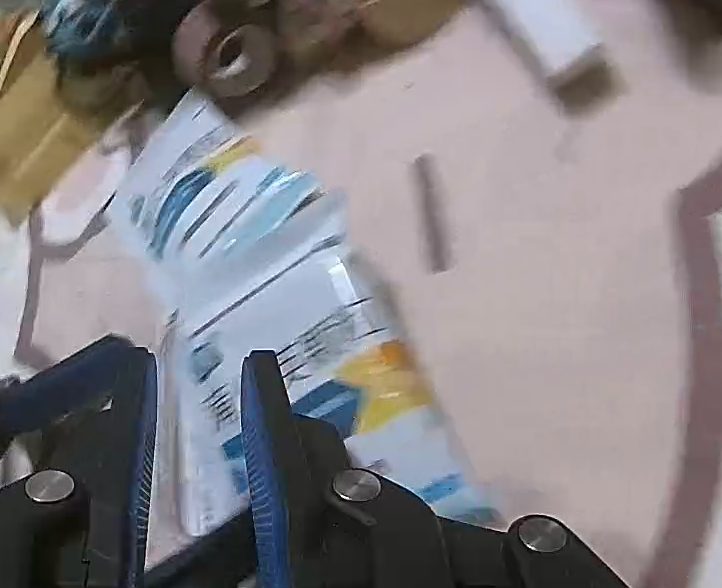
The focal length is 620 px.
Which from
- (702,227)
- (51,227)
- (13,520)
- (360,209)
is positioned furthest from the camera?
(51,227)

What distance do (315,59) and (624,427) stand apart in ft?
0.576

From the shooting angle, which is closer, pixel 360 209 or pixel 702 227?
pixel 702 227

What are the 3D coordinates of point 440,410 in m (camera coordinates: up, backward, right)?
(-0.029, -0.153, 0.021)

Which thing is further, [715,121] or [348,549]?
[715,121]

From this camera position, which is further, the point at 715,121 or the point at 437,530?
the point at 715,121

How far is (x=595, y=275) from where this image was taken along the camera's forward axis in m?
0.146

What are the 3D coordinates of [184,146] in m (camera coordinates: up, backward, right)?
(0.058, -0.231, -0.069)

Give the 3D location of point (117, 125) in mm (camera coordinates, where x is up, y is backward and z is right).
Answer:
(87, -293, -125)

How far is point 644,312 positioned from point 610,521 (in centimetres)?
4.7

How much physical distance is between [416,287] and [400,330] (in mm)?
13

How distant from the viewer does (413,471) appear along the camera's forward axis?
13.1cm

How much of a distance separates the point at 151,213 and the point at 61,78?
3.97 inches

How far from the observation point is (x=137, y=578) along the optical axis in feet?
0.222

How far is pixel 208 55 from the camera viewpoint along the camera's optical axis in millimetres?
219

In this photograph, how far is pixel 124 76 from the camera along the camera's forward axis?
25.3cm

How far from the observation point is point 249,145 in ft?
0.726

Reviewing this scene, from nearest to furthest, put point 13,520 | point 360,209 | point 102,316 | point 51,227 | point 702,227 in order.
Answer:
point 13,520
point 702,227
point 360,209
point 102,316
point 51,227

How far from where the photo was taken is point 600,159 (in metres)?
0.156

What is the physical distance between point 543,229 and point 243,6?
13.6 cm

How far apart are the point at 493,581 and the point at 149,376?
0.070 meters

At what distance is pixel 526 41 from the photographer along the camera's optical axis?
16.0cm

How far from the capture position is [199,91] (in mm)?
231
